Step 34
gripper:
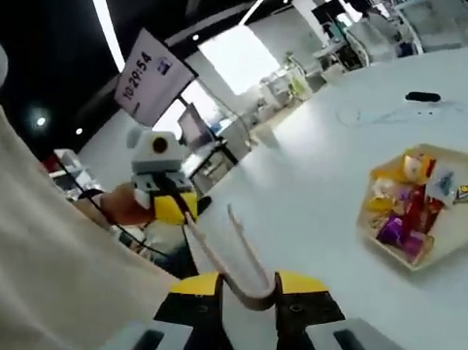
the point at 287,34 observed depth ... 458.2 centimetres
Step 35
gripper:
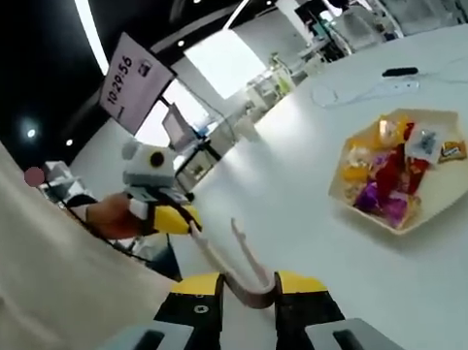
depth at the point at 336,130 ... 40.2 centimetres
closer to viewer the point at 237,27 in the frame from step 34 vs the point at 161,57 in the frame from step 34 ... the point at 161,57 in the frame from step 34
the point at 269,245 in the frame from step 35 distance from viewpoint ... 29.6 centimetres
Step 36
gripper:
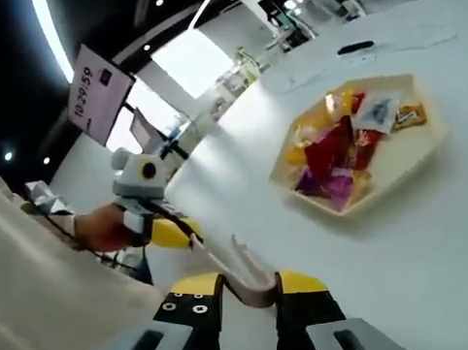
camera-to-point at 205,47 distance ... 473.1 centimetres
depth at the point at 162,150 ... 96.6 centimetres
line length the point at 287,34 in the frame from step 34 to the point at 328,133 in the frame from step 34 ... 551.9 centimetres
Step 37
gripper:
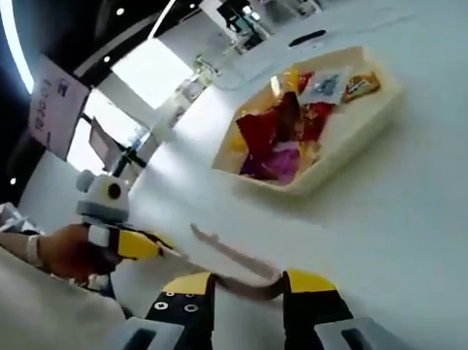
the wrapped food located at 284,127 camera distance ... 17.6 centimetres
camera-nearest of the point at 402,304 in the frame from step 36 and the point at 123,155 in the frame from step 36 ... the point at 402,304 in the frame from step 36
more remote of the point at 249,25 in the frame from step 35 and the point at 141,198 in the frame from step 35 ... the point at 249,25 in the frame from step 35
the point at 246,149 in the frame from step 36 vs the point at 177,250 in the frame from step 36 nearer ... the point at 177,250 in the frame from step 36
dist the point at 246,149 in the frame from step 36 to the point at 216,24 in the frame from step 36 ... 604.4 centimetres
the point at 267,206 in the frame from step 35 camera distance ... 38.2 centimetres
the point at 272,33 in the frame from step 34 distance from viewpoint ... 454.9 centimetres
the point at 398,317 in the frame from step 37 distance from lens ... 5.7 centimetres
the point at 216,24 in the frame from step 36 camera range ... 473.1 centimetres
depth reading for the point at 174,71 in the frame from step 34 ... 79.3 centimetres
